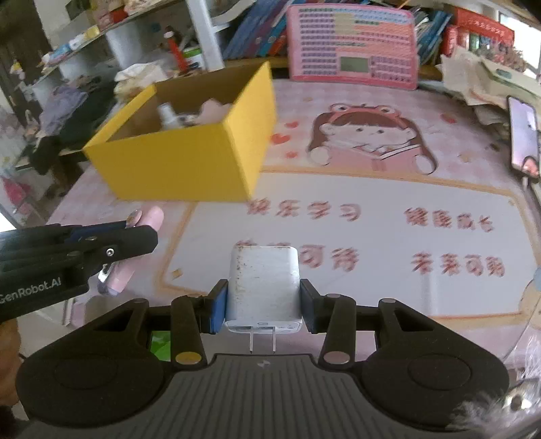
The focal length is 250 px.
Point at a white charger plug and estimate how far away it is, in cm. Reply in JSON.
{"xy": [263, 277], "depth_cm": 13.1}
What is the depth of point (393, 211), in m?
0.28
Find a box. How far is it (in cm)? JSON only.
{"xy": [182, 162], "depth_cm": 28.3}
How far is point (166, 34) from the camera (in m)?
0.54
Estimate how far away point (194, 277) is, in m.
0.27
